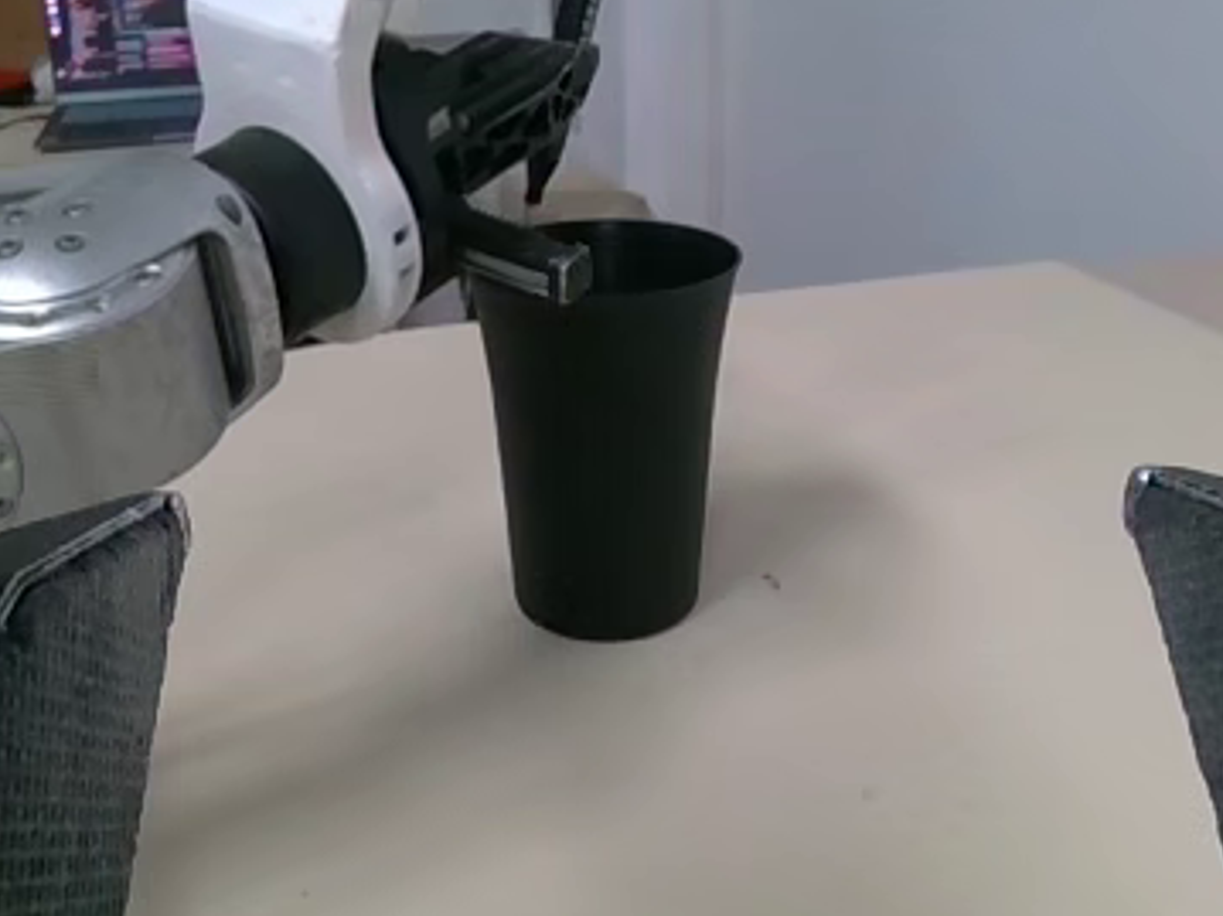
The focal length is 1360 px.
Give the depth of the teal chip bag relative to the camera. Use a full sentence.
I can't answer that: there isn't a teal chip bag in the photo.

